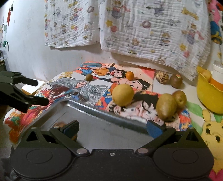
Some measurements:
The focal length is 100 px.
What's farther from the viewpoint: the spot at (x=161, y=138) or the printed muslin cloth at (x=146, y=30)? -> The printed muslin cloth at (x=146, y=30)
Camera distance of the spot at (x=197, y=58)? -> ~28.0 centimetres
Ranking the spot at (x=104, y=54) and the spot at (x=68, y=125) by distance from the camera, which comes out farther? -> The spot at (x=104, y=54)
whats closer to the camera the spot at (x=185, y=26) or the spot at (x=81, y=44) -> The spot at (x=185, y=26)
How far from the camera would you say the spot at (x=57, y=62) is? -> ~68.3 centimetres
